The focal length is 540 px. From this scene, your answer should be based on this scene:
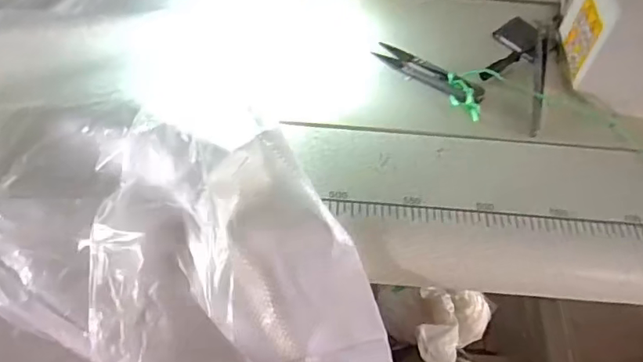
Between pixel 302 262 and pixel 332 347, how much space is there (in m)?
0.059

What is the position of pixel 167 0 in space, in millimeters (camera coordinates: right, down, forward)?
(-131, -153, 456)

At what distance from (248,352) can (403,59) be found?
0.857ft

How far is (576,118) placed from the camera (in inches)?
16.40

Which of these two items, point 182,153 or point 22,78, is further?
point 22,78

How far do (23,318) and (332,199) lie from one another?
21.3 centimetres

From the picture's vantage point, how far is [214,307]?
0.334 metres

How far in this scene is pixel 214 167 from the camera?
0.338m

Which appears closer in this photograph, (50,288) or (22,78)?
(50,288)

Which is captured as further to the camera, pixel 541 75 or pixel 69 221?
pixel 541 75

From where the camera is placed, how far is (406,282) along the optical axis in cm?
35.6

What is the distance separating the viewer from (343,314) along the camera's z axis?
0.348 meters

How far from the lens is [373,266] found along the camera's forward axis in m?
0.355

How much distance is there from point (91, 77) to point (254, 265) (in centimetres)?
19.0

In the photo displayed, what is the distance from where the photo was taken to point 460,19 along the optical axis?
1.593 ft

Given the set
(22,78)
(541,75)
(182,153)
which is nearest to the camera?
(182,153)

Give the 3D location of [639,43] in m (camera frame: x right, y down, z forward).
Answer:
(0.219, -0.095, 0.372)

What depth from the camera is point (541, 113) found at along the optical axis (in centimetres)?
41.4

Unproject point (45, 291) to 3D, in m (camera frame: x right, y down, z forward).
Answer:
(-0.175, 0.070, 0.342)

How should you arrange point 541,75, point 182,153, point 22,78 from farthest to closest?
point 541,75
point 22,78
point 182,153

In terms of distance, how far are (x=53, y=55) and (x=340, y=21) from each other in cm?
22.8

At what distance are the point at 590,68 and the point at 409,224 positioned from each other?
0.631 ft

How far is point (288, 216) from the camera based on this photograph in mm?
352
